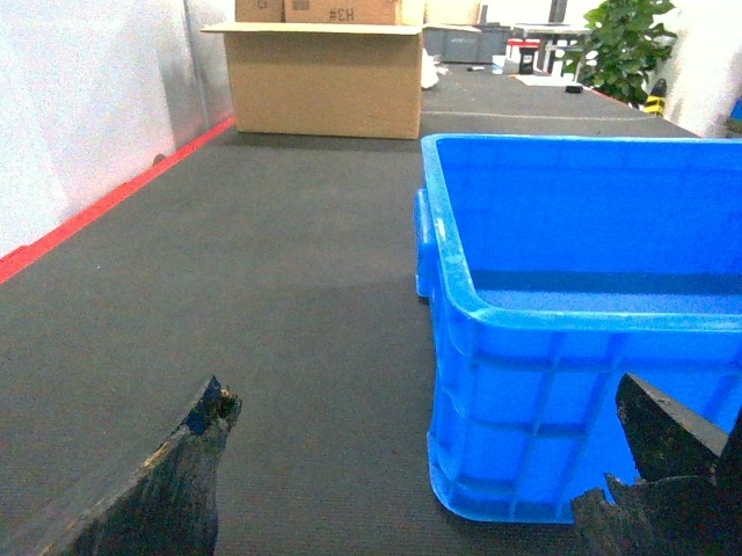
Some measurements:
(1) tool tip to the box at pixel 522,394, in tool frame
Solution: It needs 6.4 centimetres right, 9.9 centimetres down and 10.4 centimetres forward.
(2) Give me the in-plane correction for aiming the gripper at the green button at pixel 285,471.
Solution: I can't find the green button in this picture.
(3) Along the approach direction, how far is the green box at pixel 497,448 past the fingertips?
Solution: This photo doesn't show any green box.
